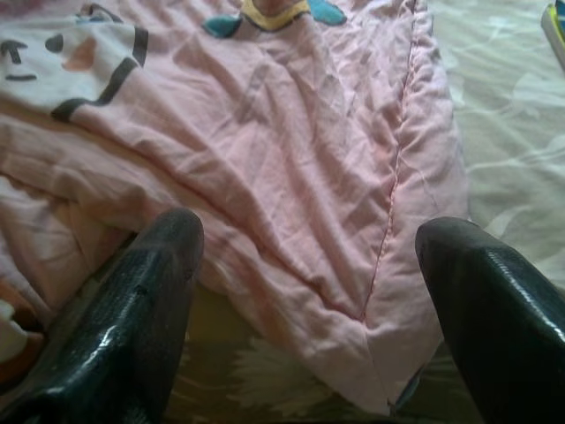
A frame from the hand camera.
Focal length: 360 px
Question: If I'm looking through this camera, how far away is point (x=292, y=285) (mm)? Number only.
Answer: 200

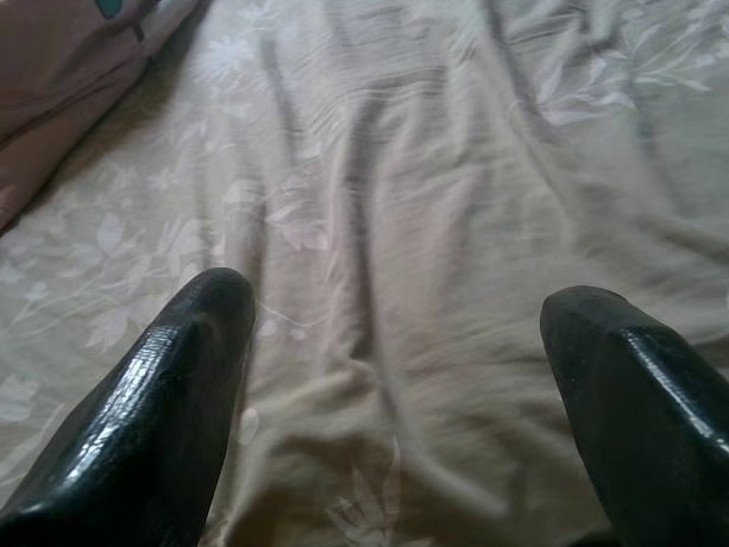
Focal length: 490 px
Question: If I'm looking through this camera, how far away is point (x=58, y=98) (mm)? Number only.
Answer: 483

